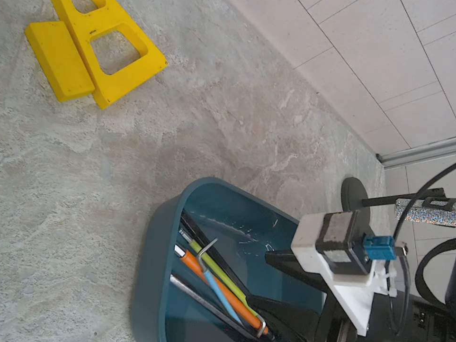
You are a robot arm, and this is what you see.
<question>How wide is the small yellow slab from the gripper's point of view? Give it in inches.</question>
<answer>Roughly 1.2 inches</answer>
<question>Quick one: depth of the small yellow slab? Give it in inches.</question>
<answer>Roughly 10.4 inches</answer>
